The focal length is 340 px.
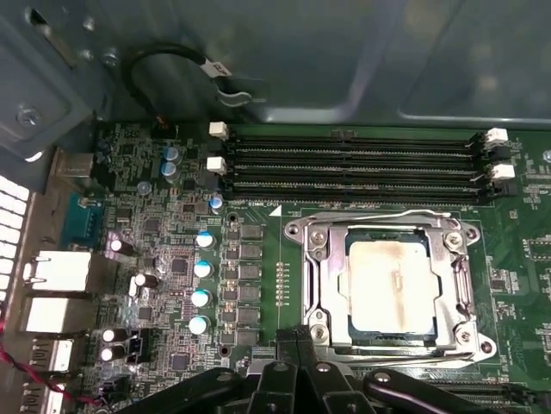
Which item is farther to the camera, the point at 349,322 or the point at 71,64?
the point at 349,322

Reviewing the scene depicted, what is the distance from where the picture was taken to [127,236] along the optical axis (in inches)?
7.05

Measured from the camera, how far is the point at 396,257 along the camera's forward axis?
0.168 m

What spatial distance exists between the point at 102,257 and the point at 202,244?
4.7cm

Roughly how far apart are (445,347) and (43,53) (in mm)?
202

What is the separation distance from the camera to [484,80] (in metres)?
0.160

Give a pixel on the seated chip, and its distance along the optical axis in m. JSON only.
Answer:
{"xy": [392, 280], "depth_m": 0.165}

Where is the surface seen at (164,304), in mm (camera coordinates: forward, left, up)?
(169, 54, -47)

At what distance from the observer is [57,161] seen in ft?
0.530

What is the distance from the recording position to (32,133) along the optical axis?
12.9cm

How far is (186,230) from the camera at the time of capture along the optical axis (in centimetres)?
18.0

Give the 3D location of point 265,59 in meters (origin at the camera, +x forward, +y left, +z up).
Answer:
(0.153, 0.004, 0.068)

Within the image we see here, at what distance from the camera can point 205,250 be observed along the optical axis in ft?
0.579

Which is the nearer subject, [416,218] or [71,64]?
[71,64]

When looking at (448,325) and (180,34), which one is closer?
(180,34)

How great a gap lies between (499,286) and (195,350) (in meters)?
0.155

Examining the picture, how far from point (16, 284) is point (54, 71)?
8.6 centimetres

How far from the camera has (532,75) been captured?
0.156 meters
